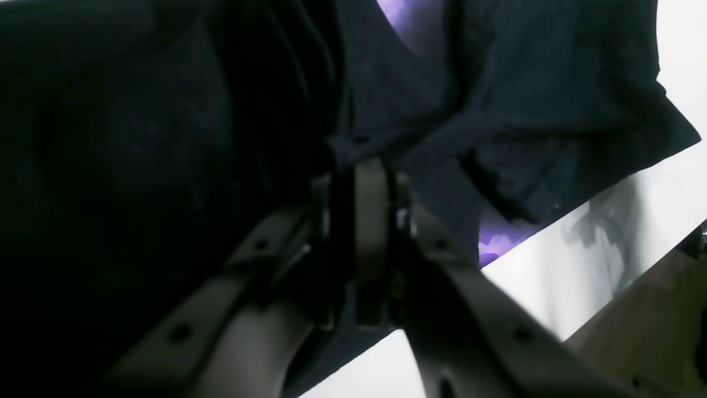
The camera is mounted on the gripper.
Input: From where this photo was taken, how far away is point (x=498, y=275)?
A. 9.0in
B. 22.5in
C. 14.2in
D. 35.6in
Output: A. 9.0in
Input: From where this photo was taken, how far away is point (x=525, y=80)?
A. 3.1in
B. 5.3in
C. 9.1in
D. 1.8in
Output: C. 9.1in
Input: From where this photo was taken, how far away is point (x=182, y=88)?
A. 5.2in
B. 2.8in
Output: A. 5.2in
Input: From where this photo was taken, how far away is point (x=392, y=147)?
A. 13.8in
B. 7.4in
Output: B. 7.4in
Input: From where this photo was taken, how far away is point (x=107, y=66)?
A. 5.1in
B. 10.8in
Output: A. 5.1in
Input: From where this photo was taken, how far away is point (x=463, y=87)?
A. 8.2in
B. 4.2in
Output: A. 8.2in
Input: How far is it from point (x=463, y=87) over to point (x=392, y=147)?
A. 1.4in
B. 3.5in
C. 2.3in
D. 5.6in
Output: C. 2.3in
